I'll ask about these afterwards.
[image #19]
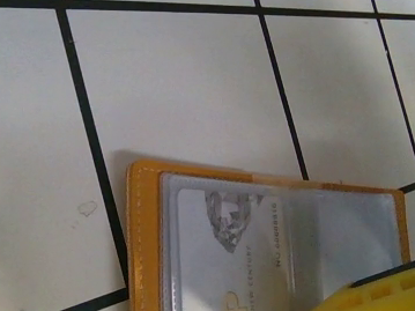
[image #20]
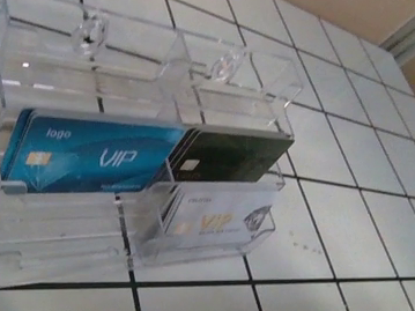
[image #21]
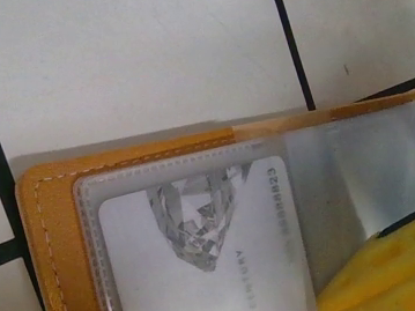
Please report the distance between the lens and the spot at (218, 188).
The camera is 11.0cm from the spot at (218, 188).
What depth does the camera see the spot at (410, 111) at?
It's roughly 17.6cm from the lens.
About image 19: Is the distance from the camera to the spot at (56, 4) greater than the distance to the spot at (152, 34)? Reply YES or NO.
NO.
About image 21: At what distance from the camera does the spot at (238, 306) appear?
That's 10.7cm.
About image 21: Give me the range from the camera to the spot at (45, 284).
8.3cm or so.
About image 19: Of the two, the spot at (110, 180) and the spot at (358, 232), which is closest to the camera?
I'd say the spot at (110, 180).
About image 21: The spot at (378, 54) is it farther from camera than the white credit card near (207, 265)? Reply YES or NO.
YES.
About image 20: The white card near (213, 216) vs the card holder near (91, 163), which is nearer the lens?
That would be the card holder.
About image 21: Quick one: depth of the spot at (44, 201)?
That's 8.6cm.
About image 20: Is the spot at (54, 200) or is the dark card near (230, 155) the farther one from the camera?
the dark card near (230, 155)
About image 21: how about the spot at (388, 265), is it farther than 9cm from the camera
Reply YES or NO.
YES.
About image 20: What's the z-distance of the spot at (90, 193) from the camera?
The camera is 24.8cm from the spot at (90, 193).
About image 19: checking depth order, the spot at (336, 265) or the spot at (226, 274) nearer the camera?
The spot at (226, 274) is nearer the lens.
